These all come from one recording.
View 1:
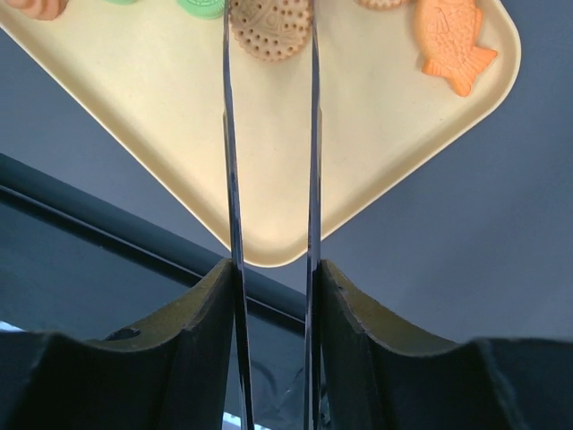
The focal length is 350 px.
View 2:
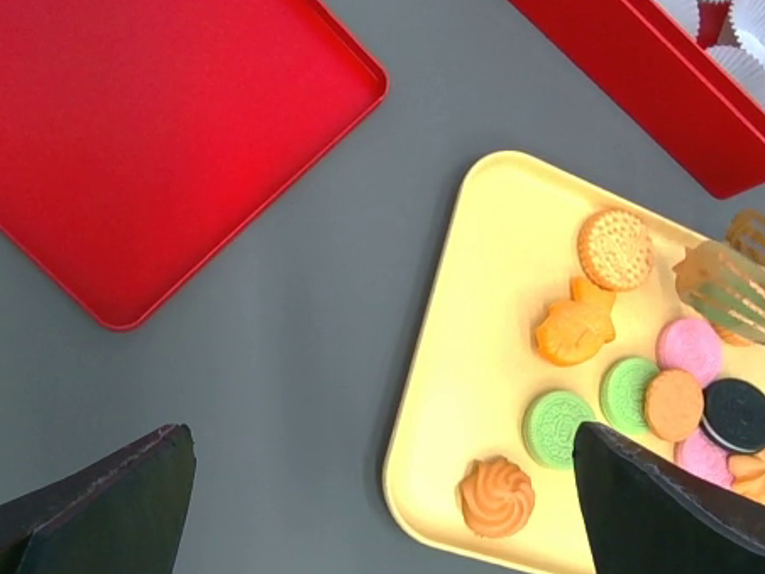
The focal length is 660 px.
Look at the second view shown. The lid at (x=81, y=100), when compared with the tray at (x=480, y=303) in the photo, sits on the left.
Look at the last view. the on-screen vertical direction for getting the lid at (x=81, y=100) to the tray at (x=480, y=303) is down
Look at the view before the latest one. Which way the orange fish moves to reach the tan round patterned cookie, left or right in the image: left.
